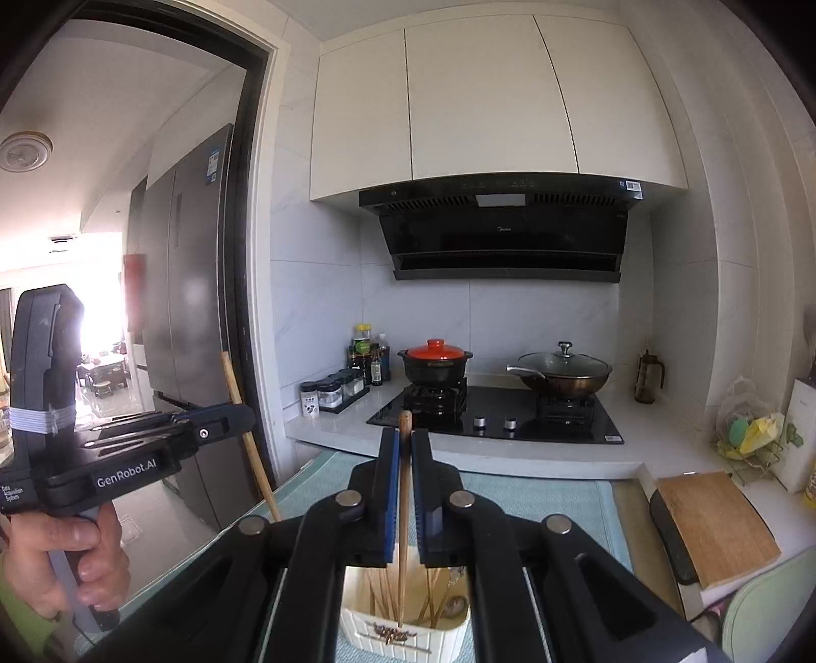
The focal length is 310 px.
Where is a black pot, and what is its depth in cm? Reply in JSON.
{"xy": [437, 374], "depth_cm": 98.9}
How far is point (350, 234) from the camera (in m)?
1.256
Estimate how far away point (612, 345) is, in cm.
104.7
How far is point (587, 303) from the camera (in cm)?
106.6
